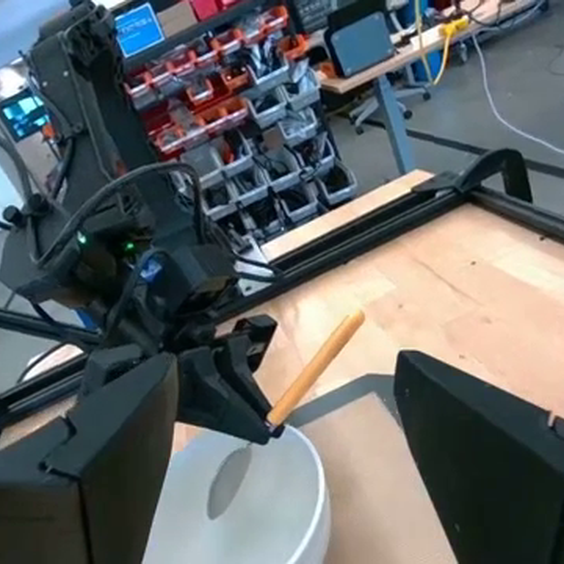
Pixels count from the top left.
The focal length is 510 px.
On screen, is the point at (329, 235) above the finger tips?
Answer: Yes.
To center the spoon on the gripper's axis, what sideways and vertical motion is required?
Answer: In the wrist camera view, aligning the jaws with the spoon takes a move of 0.015 meters to the left and 0.232 meters down.
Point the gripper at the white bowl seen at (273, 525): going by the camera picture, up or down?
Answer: To line up on the white bowl, the camera view shows the gripper should go down.
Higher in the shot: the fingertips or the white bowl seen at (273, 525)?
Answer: In the shot, the fingertips appear higher than the white bowl seen at (273, 525).
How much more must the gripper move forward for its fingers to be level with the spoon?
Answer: Along the gripper's pointing direction, the spoon lies ahead of the fingertips by 0.238 meters.
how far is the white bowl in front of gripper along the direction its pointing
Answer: In the gripper's forward direction, the gap from the tips to the white bowl measures 0.205 meters.
